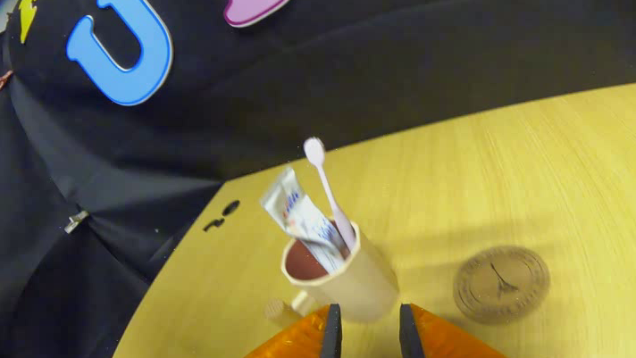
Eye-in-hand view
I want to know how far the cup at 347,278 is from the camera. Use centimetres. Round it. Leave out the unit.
19
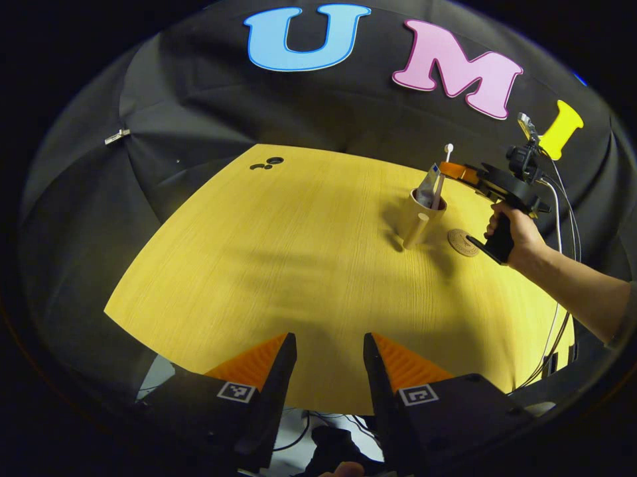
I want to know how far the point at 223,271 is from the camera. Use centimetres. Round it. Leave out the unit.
33
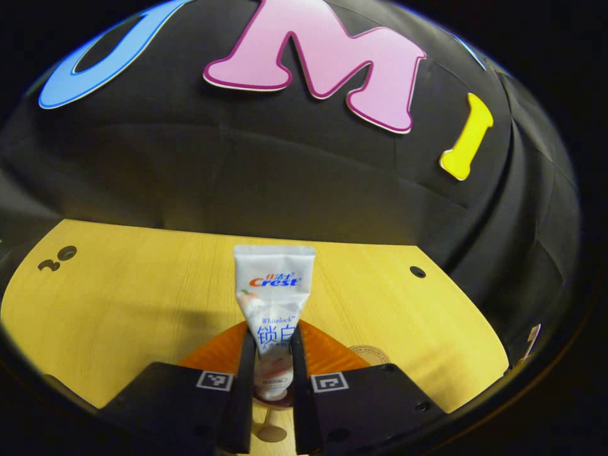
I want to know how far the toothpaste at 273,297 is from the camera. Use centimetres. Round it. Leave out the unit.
12
